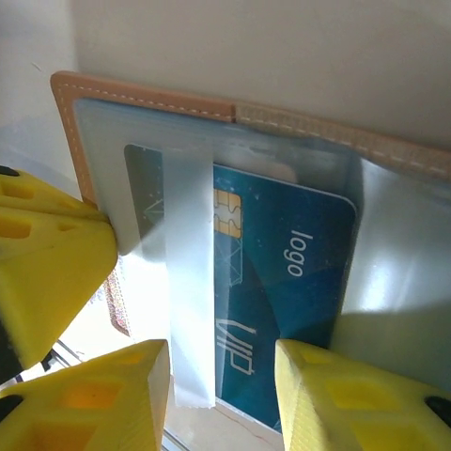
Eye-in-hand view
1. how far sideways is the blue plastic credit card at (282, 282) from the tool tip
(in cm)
Right: 1.3 centimetres.
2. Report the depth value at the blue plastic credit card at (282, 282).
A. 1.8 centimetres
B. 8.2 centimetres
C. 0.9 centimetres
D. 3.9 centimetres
B
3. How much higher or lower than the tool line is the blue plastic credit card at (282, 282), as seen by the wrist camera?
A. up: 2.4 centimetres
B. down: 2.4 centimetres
A
